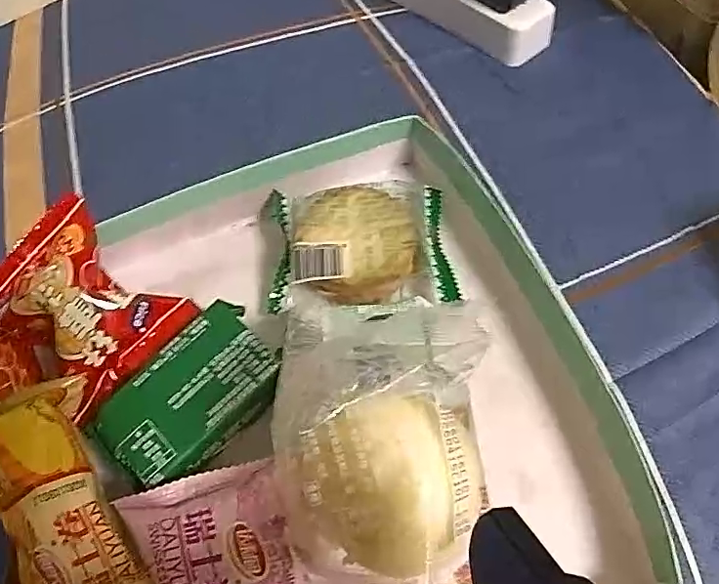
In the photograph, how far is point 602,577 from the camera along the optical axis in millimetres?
197

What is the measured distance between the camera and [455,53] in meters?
0.34

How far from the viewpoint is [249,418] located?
217mm

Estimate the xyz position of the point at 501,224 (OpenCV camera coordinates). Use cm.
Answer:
(6.0, -2.9, 24.7)

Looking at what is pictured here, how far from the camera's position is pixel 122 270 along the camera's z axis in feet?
0.86

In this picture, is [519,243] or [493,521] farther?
[519,243]

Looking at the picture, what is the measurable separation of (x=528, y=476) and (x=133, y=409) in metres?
0.15

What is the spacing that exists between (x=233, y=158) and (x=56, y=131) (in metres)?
0.12

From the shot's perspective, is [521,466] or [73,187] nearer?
[521,466]

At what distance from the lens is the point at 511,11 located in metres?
0.33

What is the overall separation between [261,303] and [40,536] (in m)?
0.14

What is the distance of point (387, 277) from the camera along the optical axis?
24.2 cm

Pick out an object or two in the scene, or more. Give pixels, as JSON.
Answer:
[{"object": "clear-wrapped bun", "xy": [384, 457]}]

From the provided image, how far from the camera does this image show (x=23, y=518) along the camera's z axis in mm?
160

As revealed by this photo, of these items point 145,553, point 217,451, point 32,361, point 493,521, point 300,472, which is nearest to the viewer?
point 493,521

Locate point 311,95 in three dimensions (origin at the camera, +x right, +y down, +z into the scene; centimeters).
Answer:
(-2.4, -11.1, 32.5)

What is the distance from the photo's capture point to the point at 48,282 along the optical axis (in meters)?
0.21

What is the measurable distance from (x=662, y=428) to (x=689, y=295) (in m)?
0.07
